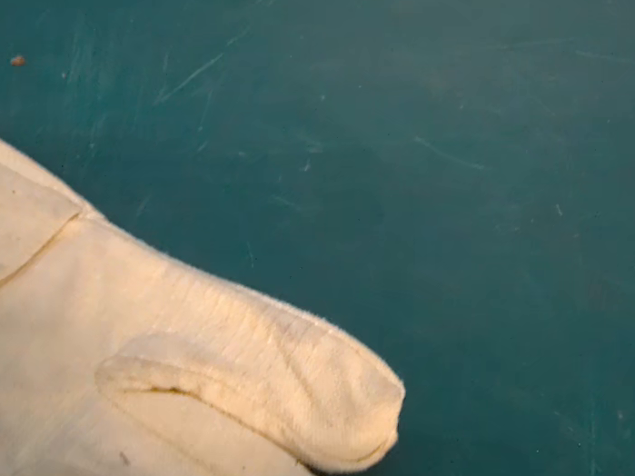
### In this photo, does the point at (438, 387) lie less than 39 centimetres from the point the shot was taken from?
Yes.

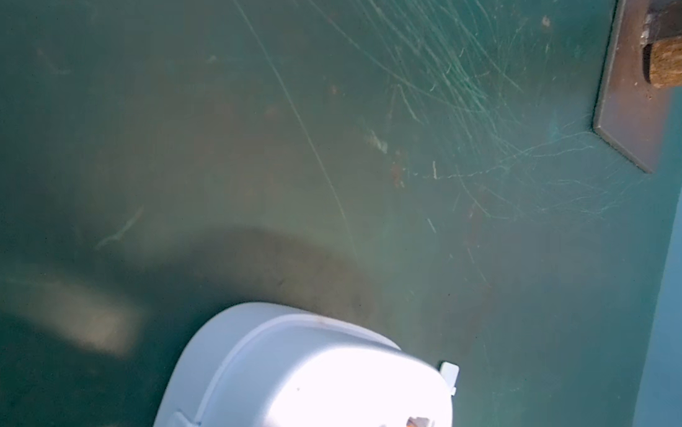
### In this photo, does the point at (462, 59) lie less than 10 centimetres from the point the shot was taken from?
No.

